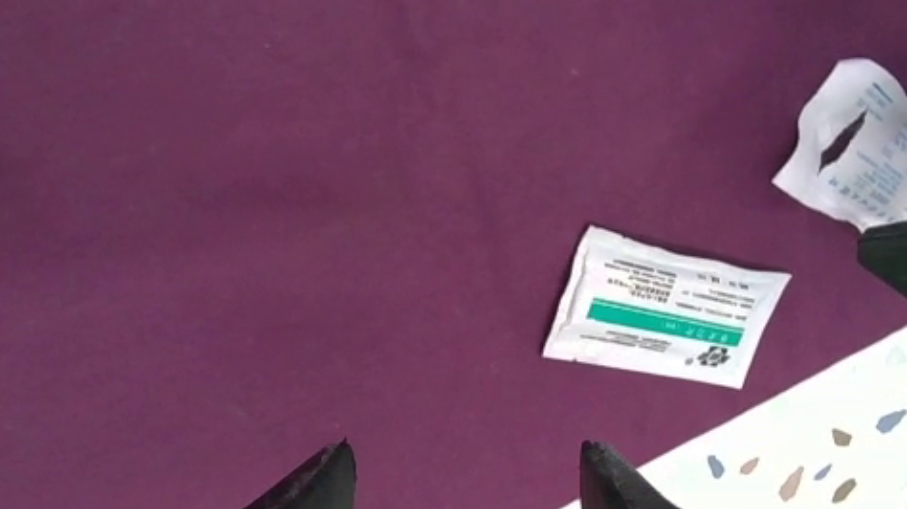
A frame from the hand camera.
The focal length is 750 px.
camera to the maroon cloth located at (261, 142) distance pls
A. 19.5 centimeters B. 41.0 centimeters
A
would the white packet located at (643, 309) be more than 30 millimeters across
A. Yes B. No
A
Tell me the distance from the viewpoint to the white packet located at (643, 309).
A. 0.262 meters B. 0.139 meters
A
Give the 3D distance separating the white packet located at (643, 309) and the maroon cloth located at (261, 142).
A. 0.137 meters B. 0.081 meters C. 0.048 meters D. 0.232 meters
A
